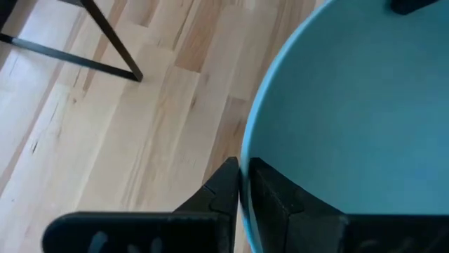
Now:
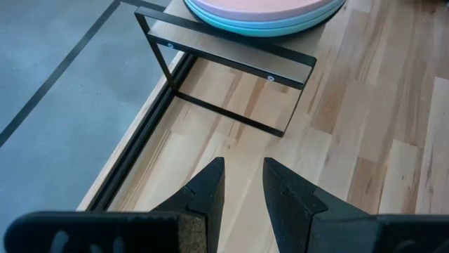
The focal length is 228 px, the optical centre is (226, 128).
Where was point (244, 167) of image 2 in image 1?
[94, 123]
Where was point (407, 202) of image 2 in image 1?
hidden
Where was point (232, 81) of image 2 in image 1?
[77, 15]
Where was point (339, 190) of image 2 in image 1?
[205, 139]
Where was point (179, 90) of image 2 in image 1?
[3, 31]
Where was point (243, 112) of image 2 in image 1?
[92, 55]
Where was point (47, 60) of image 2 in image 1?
out of view
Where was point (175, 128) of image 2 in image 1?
[2, 85]
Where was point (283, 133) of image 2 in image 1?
[141, 76]
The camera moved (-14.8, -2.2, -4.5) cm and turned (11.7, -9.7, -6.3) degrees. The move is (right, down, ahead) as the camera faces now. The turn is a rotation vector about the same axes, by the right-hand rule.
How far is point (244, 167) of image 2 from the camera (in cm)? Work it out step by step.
Match in image 1: (94, 123)
Lens distortion: small
Without the rotation = (94, 123) rotated by (-11.7, 9.7, 6.3) degrees = (139, 157)
Disparity in x = 139 - 244 = -105 px
Pixels from centre = 139 - 226 = -87 px
Depth = (focal length * move right - pixels from centre * move ahead) / disparity = (228 * (-14.8) - (-87) * (-4.5)) / (-105) = (-3374.4 - 391.5) / (-105) = -3765.9 / (-105) = 35.9 cm
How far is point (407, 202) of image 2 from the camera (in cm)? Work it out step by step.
Match in image 1: hidden, so can't triangulate
Depth ≈ 31.9 cm
